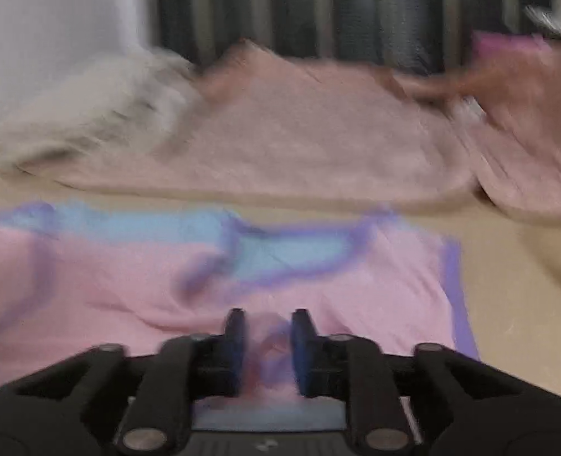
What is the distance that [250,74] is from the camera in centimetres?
74.7

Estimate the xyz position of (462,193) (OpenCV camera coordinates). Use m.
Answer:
(0.188, -0.035, 0.397)

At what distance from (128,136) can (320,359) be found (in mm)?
533

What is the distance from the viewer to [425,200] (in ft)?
1.258

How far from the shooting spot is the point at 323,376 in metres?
0.093

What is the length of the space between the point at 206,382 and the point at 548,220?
35.5cm

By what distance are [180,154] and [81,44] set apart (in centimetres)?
40.3

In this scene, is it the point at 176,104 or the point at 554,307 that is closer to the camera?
the point at 554,307

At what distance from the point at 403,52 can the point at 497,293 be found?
2.338 feet

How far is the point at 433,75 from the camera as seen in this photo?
0.815 metres

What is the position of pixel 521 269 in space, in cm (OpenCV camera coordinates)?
(18.5, 3.2, 27.7)

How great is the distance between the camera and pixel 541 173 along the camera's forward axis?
14.98 inches

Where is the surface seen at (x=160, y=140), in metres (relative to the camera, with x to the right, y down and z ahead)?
(-0.163, -0.119, 0.536)

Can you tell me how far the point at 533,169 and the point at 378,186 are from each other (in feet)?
0.565

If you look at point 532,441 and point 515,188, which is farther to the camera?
point 515,188

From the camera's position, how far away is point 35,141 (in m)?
0.560

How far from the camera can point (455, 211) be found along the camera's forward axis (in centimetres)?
37.0

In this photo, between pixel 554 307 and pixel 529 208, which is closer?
pixel 554 307

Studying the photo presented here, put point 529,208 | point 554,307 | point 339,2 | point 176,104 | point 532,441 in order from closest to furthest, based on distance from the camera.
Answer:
point 532,441 → point 554,307 → point 529,208 → point 176,104 → point 339,2

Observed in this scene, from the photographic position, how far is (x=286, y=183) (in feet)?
1.483

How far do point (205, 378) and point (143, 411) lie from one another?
26mm

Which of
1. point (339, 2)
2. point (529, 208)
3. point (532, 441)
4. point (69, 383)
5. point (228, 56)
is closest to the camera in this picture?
point (532, 441)

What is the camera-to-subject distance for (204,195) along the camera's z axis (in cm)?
45.0
